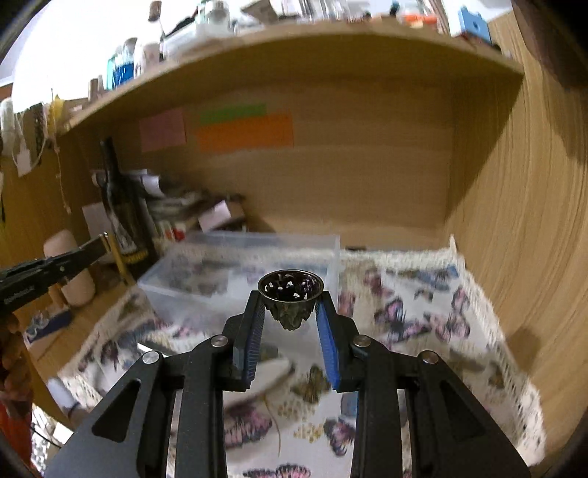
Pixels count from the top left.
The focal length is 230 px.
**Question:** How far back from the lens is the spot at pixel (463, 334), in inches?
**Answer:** 8.8in.

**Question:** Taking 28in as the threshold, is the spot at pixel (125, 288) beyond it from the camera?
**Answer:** No.

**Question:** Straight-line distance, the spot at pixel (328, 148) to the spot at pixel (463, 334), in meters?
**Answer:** 0.379m.

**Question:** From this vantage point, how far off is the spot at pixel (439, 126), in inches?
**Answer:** 12.3in.

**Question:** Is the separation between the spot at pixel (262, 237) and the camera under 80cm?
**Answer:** Yes.

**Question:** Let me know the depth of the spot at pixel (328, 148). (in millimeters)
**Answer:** 389mm.

